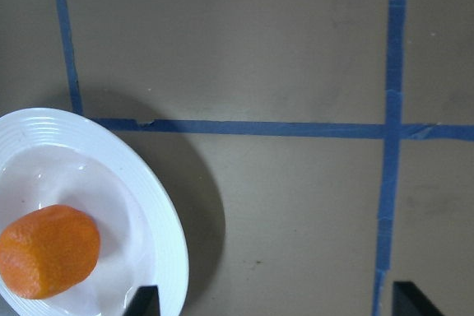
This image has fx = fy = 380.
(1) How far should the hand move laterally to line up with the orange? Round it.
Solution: Left 0.16 meters
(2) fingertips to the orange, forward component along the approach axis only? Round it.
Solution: Roughly 0.12 meters
